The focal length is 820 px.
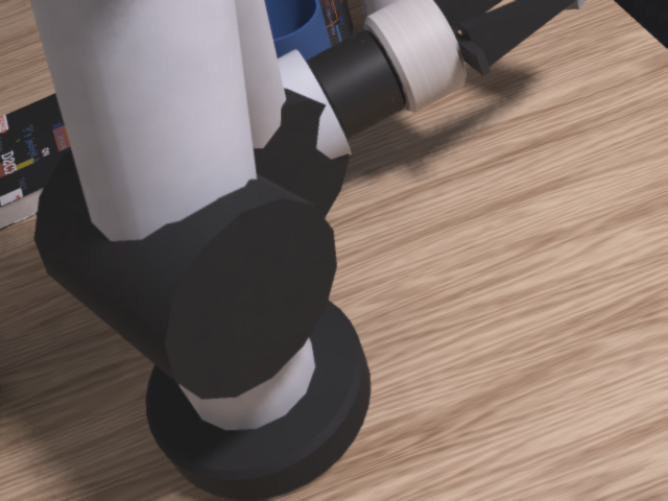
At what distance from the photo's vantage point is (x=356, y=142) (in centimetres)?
69.3

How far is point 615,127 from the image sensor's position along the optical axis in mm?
635

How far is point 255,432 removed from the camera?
48.6cm

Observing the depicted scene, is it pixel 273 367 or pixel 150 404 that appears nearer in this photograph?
pixel 273 367

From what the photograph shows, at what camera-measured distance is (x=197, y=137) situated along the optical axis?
13.83 inches

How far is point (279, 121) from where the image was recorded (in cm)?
51.9

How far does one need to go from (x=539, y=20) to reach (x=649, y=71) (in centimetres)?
16.3

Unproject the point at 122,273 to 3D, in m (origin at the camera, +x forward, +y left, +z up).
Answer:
(0.379, 0.098, -0.011)

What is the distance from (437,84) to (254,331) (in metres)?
0.25

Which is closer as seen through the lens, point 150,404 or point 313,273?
point 313,273

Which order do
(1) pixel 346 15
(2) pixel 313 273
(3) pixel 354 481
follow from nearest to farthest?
(2) pixel 313 273 < (3) pixel 354 481 < (1) pixel 346 15

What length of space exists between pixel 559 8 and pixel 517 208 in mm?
142

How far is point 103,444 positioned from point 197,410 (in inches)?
3.85

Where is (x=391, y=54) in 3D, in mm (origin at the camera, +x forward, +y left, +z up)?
(551, -39, 132)

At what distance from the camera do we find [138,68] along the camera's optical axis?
324 millimetres

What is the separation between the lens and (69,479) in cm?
53.5

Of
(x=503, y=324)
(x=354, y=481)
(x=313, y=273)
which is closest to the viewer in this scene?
(x=313, y=273)

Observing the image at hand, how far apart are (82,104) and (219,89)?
5.7cm

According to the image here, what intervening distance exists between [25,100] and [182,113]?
584mm

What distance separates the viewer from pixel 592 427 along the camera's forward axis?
0.48m

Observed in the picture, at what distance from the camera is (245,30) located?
42.2 cm

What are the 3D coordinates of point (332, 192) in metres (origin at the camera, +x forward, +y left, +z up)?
(0.591, 0.001, 0.042)

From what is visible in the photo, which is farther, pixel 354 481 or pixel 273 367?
pixel 354 481
